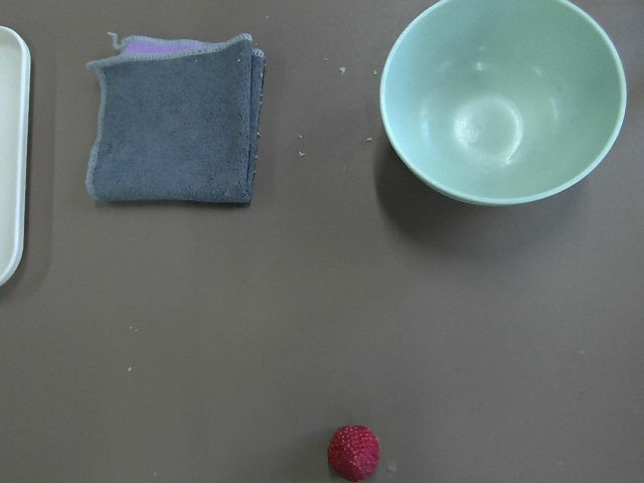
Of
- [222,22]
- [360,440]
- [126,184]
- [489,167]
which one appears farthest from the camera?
[222,22]

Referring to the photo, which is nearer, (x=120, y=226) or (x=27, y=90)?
(x=120, y=226)

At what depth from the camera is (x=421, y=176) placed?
262mm

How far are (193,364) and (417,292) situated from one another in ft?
0.53

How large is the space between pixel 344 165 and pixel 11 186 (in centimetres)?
26.3

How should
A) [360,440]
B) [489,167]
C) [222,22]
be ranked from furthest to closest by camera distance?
1. [222,22]
2. [489,167]
3. [360,440]

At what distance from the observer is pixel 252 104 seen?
34.1 cm

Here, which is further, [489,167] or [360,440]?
[489,167]

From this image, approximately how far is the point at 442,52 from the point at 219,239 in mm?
197

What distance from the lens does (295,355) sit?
0.31 m

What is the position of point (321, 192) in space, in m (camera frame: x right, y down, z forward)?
(-0.001, -0.034, 0.330)

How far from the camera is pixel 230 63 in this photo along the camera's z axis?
0.34 m

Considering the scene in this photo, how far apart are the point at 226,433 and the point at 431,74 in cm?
27.4

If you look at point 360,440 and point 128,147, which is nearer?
point 360,440

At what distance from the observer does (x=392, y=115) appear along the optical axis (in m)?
0.28

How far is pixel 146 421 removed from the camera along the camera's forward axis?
321 mm

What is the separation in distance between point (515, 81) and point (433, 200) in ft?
0.31

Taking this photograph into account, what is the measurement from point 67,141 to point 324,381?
273 millimetres

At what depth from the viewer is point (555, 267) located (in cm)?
29.8

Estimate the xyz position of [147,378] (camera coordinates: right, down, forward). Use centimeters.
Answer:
(-12.3, 9.7, 32.6)

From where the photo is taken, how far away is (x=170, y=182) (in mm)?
333

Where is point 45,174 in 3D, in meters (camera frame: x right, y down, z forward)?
(-0.219, -0.052, 0.366)

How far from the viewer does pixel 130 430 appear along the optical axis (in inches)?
12.67
